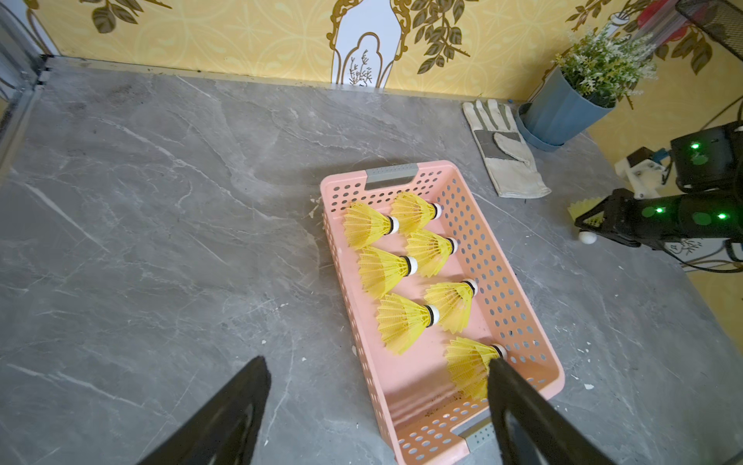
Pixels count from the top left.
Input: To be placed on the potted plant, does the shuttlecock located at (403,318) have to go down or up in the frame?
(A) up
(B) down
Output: (A) up
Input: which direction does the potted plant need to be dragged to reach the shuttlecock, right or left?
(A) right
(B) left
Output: (B) left
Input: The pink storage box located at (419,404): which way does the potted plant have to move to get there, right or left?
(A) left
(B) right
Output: (A) left
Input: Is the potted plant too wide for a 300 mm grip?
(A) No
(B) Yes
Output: (A) No
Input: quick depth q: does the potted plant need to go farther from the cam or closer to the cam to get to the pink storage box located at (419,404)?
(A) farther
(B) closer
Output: (B) closer
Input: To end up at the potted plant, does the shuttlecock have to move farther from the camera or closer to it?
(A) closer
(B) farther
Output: (B) farther
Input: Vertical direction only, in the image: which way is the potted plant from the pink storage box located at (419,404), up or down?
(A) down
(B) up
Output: (B) up
